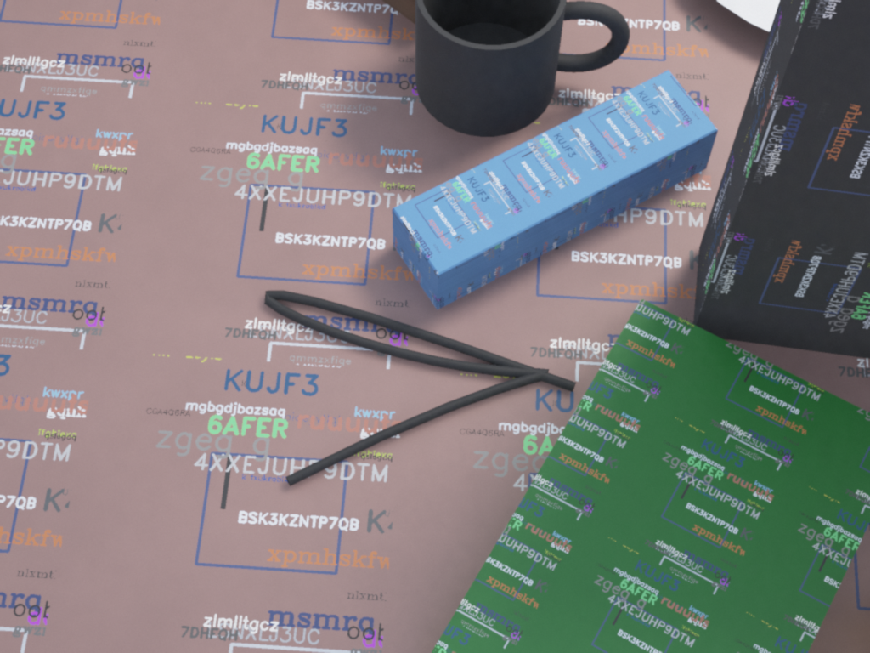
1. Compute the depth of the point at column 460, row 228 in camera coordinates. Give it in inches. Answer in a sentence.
The depth is 30.1 in.
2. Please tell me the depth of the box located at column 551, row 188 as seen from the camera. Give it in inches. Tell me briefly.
Close to 30.6 in.
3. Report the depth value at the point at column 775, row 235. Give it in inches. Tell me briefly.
27.0 in, roughly.
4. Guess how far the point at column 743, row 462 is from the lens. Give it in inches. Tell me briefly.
Depth: 28.2 in.
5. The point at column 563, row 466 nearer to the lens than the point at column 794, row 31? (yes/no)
No.
